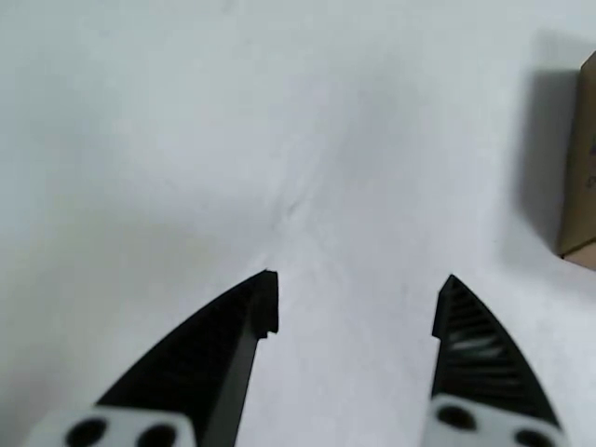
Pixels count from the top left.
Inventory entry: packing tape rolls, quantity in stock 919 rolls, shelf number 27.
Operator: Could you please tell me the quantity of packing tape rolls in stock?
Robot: 919 rolls
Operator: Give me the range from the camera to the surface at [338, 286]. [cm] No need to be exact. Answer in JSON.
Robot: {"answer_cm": 21}
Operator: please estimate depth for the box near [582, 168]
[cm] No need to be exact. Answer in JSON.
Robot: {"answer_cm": 23}
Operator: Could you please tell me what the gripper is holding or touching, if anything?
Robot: Nothing that can be seen.
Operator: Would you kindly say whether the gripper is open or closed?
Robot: It is open.
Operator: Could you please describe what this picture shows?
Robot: A gripper's two black fingers reach in from the bottom over a plain whitish surface, with part of a brown, box-like object at the right edge.
